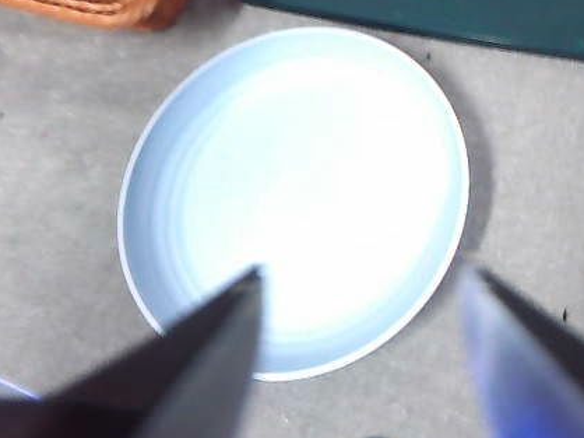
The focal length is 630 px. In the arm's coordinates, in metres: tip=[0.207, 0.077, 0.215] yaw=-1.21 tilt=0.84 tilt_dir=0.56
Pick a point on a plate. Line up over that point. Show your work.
Plate: pixel (303, 158)
Going straight down, the gripper lands at: (456, 399)
Offset right in the image ~ -0.082 m
Offset up in the image ~ 0.134 m
Image right, in the arm's axes = (cos(yaw), sin(yaw)) = (cos(-1.21), sin(-1.21)) = (0.353, -0.936)
Image up, in the arm's axes = (-sin(yaw), cos(yaw)) = (0.936, 0.353)
Move = offset right * image right + offset up * image up = -0.082 * (0.353, -0.936) + 0.134 * (0.936, 0.353) = (0.096, 0.124) m
New position = tip + move = (0.207, 0.077) + (0.096, 0.124) = (0.303, 0.201) m
Length of the move = sqrt(0.096**2 + 0.124**2) = 0.157 m
Lined up already (within 0.02 m)? 0.157 >= 0.02, so no
